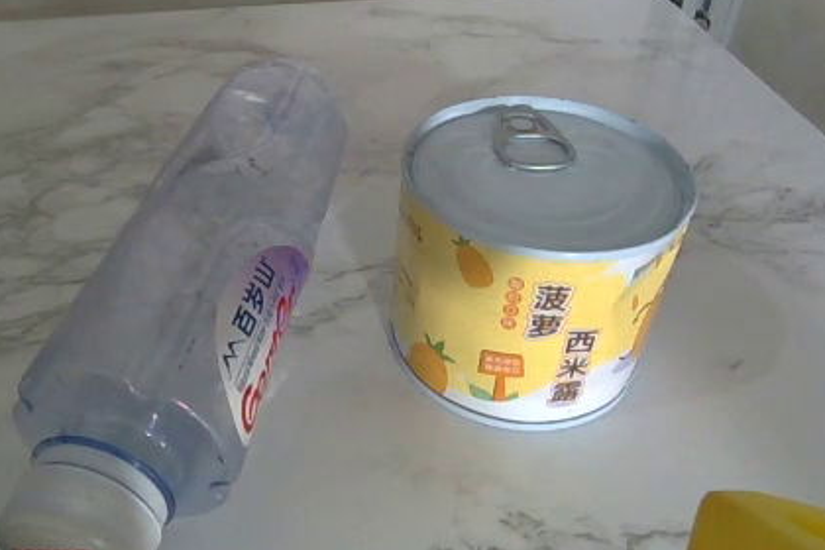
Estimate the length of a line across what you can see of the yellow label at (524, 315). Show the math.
True size ≈ 6.7 cm
Opposite edges: (394, 297), (647, 332)
Apparent size = √((647 - 394)² + (332 - 297)²) = 255 px
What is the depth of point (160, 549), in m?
0.187
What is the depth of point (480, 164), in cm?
20.5
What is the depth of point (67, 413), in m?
0.170
